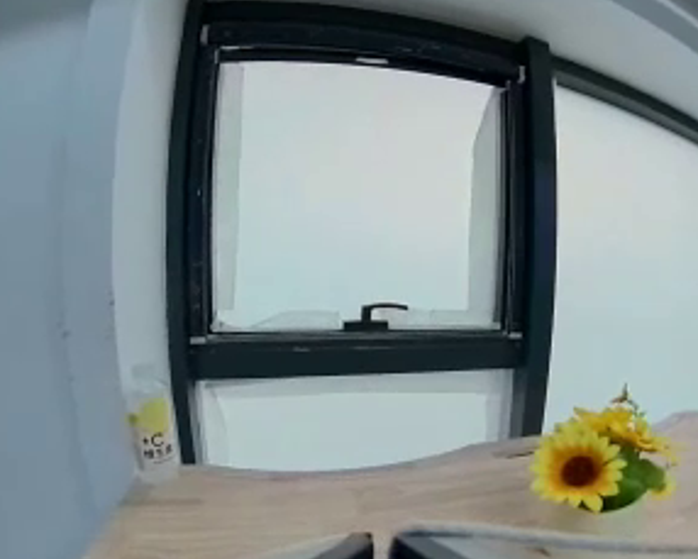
**Is it the point at (367, 84) or the point at (152, 186) that's farther from the camera?**
the point at (367, 84)

**Range to the point at (628, 264)?**
105.6 centimetres

**How far does the camera sit from the point at (577, 218)?**
102.0 centimetres

**What's the camera depth reading for the point at (306, 403)?**
88.5 centimetres

**Compare the point at (128, 425) with the point at (655, 445): which one is closer to the camera?**
the point at (655, 445)

